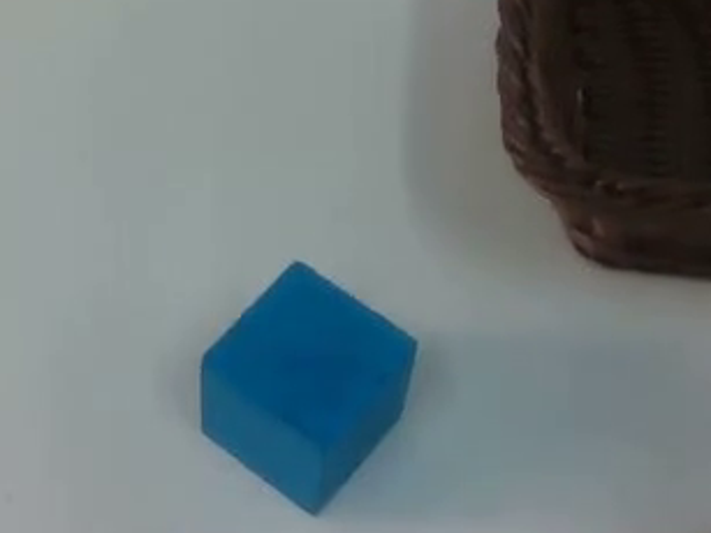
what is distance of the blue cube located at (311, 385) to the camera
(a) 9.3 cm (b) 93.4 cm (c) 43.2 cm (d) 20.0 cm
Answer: c
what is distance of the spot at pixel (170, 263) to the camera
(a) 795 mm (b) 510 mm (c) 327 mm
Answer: b
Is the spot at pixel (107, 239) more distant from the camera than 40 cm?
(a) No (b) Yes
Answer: b
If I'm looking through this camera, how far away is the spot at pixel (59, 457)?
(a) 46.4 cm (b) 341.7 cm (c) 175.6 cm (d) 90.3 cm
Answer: a
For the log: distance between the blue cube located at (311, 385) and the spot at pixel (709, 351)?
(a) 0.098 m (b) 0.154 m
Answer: b
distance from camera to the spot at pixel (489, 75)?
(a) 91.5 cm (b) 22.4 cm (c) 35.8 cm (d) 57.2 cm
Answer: d
